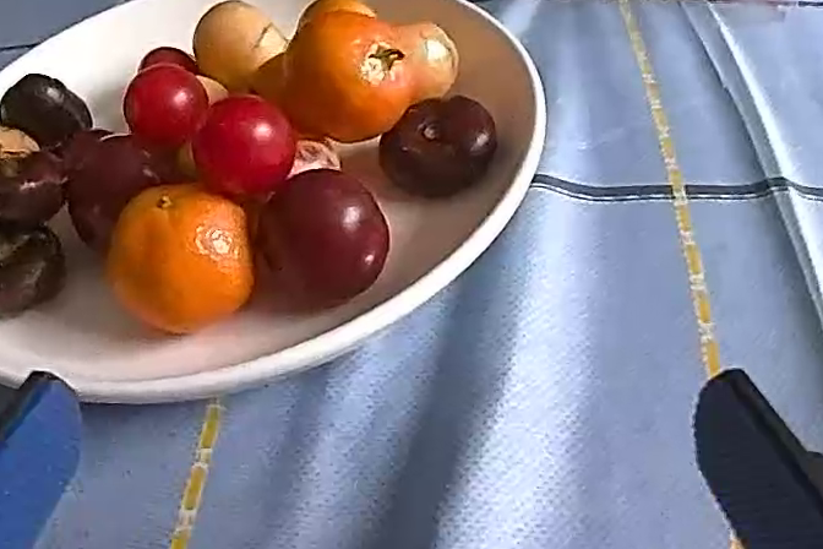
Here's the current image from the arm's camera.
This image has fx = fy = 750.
Which one is farther, camera-wise: the pale tan round fruit seen at x=236, y=39 or the red round fruit seen at x=244, y=145? Answer in JSON.
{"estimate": "pale tan round fruit"}
How wide should I open the fingers to get around the red round fruit seen at x=244, y=145? Measure in metres. Roughly is fine. Answer in JSON.
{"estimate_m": 0.03}
Along the viewing direction, how far away is the wide white bowl? Measure in metres. Roughly is fine. Answer in JSON.
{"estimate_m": 0.23}
